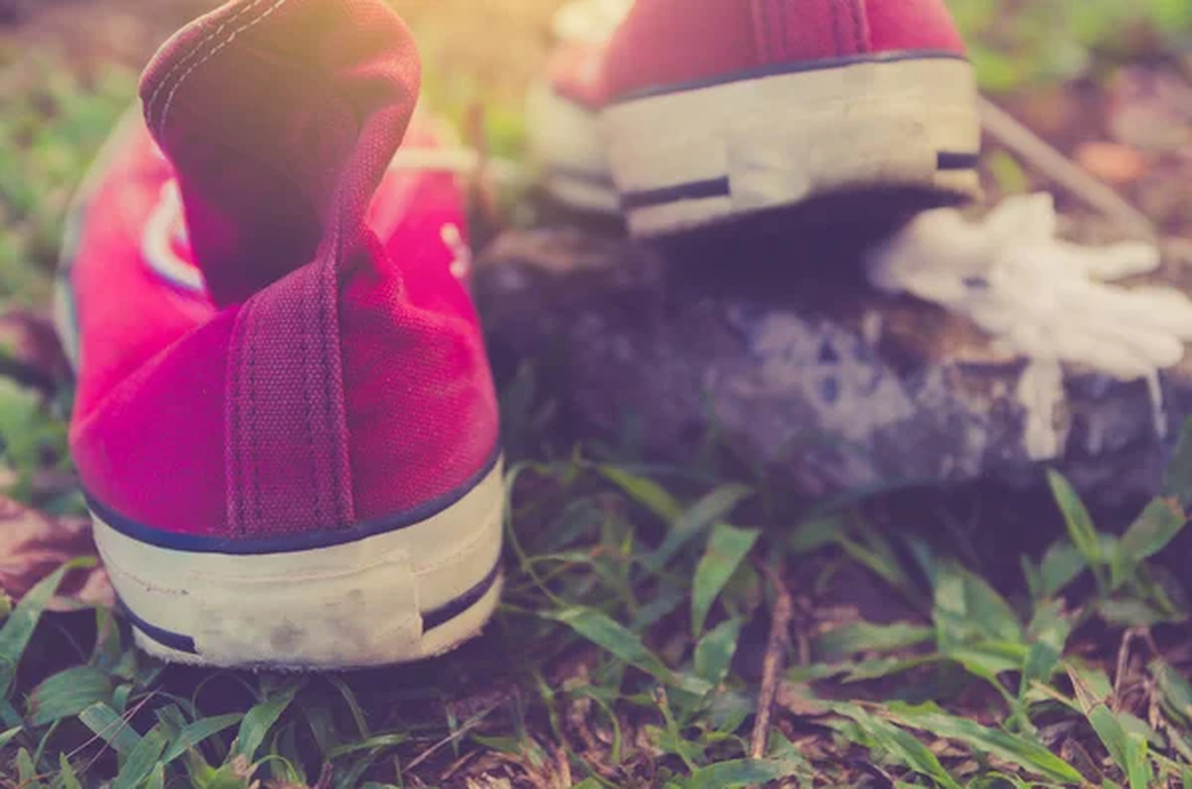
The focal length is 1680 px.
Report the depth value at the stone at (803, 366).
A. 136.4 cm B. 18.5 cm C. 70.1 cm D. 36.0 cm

D

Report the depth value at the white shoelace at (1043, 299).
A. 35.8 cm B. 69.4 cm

A

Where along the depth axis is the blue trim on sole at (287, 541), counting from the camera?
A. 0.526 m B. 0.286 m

B

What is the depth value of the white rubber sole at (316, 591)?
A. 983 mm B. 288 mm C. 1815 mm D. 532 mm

B

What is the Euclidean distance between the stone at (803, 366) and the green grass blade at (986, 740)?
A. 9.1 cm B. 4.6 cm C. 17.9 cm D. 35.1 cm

A

